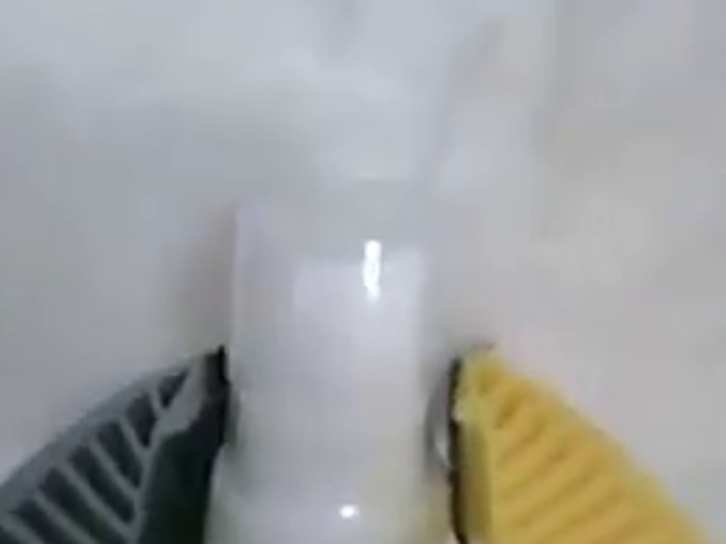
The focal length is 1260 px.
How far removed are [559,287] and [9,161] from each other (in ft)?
0.191

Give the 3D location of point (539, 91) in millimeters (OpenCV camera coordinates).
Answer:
(18, -18, 126)

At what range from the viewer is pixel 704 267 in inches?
5.24

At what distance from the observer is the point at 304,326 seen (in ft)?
0.387

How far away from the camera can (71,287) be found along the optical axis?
0.133 metres

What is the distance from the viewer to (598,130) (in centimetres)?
12.7

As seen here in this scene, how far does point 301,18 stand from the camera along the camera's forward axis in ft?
0.402

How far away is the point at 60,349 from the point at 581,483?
0.058 m

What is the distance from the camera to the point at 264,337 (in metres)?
0.120

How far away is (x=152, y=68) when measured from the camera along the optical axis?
124 millimetres

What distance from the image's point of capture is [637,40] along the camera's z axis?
0.124m

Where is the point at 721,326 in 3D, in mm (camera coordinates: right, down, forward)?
(38, 6, 136)

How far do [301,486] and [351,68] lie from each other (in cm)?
4.1

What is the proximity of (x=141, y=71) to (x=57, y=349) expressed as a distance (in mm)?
32

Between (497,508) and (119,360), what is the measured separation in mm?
48

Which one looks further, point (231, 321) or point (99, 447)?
point (231, 321)

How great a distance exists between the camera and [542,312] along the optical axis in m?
0.135

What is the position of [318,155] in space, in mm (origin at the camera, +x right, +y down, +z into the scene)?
(-5, -12, 128)
